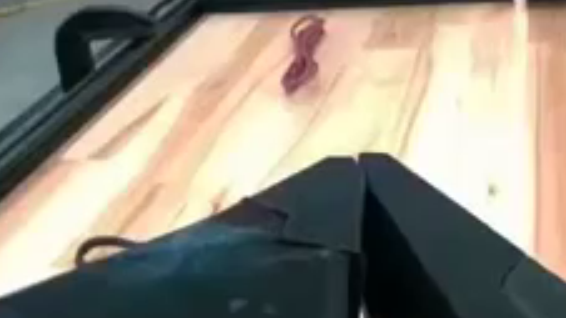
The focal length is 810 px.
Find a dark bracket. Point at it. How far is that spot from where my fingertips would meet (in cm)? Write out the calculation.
Where the fingertips would meet: at (351, 193), depth ≈ 11.0 cm
Dark bracket: at (103, 21), depth ≈ 74.1 cm
Ahead = object depth - fingertip depth = 74.1 - 11.0 = 63.1 cm
Right of the fingertips ≈ -16.7 cm
Down from the fingertips ≈ -4.6 cm
Total distance = sqrt(ahead^2 + right^2 + down^2) = sqrt(63.1^2 + (-16.7)^2 + (-4.6)^2) = 65.4 cm
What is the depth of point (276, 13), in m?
0.80
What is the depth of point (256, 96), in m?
0.62
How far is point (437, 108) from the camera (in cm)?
55.9
